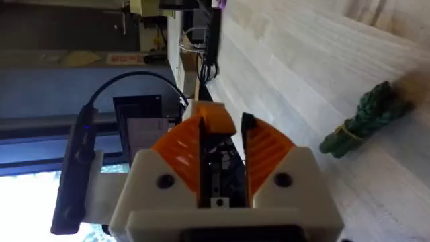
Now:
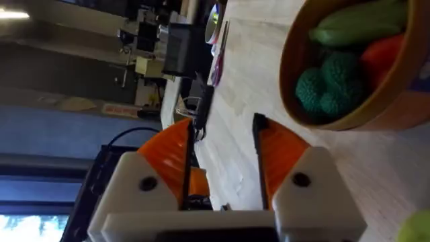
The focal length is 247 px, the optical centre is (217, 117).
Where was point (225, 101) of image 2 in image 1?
[238, 24]
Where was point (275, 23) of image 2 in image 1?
out of view
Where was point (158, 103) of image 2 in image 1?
[163, 46]
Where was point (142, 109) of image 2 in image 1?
[148, 54]
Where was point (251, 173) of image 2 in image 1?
[285, 111]
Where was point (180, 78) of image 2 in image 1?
[180, 11]
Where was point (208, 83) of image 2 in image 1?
[213, 6]
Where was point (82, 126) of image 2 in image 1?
[91, 80]
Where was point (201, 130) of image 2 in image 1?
[213, 66]
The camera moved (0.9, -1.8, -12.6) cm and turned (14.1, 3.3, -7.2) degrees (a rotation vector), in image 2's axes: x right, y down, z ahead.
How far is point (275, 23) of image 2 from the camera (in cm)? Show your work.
Match in image 1: out of view, so can't triangulate
Depth by eye ≈ 51.9 cm
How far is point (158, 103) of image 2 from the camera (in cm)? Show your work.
Match in image 1: (163, 46)
Lens distortion: small
Without the rotation = (163, 46) rotated by (-14.1, -3.3, 7.2) degrees = (156, 101)
Shift in x = 156 - 158 = -2 px, too small to triangulate
Depth by eye ≈ 339.7 cm
